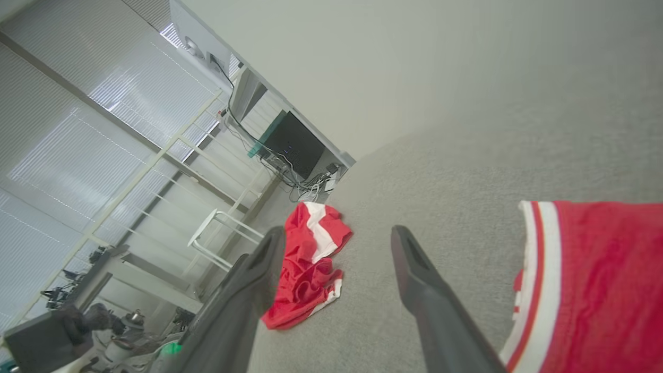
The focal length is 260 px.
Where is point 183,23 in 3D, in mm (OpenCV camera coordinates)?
(-682, -751, 1260)

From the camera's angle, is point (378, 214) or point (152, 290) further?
point (152, 290)

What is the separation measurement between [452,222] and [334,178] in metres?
1.366

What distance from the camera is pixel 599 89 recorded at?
0.706 feet

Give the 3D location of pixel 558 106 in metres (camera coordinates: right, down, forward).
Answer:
(0.206, -0.073, 0.237)

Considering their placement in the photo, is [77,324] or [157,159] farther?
[157,159]

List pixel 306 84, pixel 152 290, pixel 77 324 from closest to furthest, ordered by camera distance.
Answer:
pixel 77 324 → pixel 306 84 → pixel 152 290

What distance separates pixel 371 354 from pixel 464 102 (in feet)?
2.230

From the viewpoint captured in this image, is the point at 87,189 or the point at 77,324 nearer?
the point at 77,324

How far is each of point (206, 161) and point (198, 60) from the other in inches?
54.47

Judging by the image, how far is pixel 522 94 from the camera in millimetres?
301

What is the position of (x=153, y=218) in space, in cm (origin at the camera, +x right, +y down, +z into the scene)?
(-164.2, 29.7, 239.0)

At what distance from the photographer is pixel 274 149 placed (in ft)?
6.439

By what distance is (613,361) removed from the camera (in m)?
0.100

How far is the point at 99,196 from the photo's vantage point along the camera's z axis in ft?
7.116

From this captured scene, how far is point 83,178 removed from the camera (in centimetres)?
212.1

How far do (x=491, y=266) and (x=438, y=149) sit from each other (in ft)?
0.658

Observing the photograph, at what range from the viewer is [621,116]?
0.180 metres

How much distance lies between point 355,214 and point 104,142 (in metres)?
2.687

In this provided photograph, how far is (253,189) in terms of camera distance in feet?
9.338

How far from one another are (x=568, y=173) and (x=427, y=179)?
0.141 meters

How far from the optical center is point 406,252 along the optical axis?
89 millimetres

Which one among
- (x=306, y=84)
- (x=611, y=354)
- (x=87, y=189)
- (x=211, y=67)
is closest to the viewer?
(x=611, y=354)
